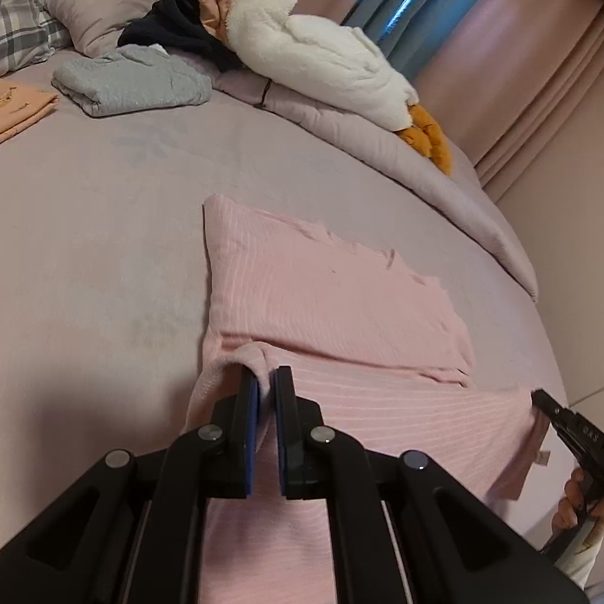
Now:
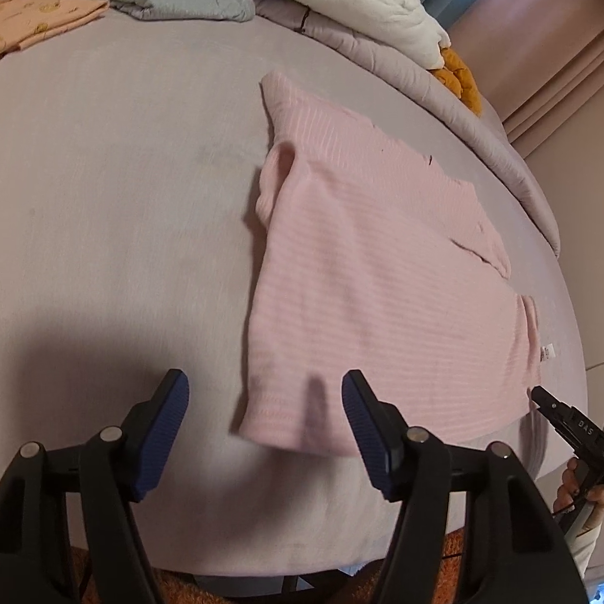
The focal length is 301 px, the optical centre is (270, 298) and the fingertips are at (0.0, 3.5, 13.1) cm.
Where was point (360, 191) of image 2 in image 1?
[301, 348]
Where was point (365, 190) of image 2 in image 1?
[305, 343]
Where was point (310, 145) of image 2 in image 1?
[247, 305]
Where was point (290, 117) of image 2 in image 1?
[227, 269]
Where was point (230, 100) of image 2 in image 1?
[168, 241]
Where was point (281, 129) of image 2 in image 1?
[218, 287]
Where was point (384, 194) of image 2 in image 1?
[328, 335]
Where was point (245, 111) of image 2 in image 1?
[183, 257]
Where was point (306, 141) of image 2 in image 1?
[243, 302]
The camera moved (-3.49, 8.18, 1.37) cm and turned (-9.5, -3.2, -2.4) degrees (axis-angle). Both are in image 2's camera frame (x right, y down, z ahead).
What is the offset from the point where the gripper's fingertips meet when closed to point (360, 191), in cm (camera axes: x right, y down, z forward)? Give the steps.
Match in image 1: (301, 348)
Lens distortion: too large to triangulate
Estimated depth: about 21.2 cm
Right of the camera: about 6.9 cm
Down from the camera: about -8.2 cm
From the fingertips = (right, down, depth) - fingertips = (6.9, -8.2, 21.2) - (0.0, 3.5, 13.1) = (6.9, -11.7, 8.1) cm
Would closing now pinch that exact spot? no
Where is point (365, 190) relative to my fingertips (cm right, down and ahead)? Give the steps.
Match in image 1: (305, 343)
Lens distortion: too large to triangulate
Estimated depth: about 21.7 cm
Right of the camera: about 7.5 cm
Down from the camera: about -8.5 cm
From the fingertips = (right, down, depth) - fingertips = (7.5, -8.5, 21.7) - (0.0, 3.5, 13.1) = (7.5, -12.0, 8.6) cm
Would closing now pinch that exact spot? no
